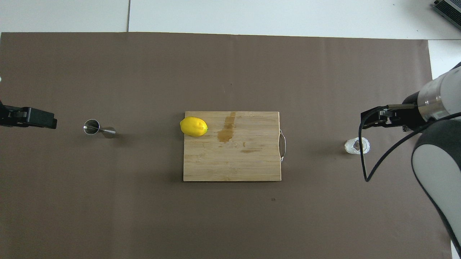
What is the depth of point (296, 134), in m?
0.885
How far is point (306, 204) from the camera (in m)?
0.851
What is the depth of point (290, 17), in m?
0.950
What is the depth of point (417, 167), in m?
0.301
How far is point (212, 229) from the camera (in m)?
0.828
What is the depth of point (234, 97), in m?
0.898
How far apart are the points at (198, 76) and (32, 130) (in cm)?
61.8
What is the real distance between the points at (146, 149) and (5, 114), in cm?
46.2
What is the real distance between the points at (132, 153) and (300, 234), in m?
0.641
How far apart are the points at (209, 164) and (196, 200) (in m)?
0.131
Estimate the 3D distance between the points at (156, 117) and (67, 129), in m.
0.314
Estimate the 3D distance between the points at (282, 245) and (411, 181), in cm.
50.1
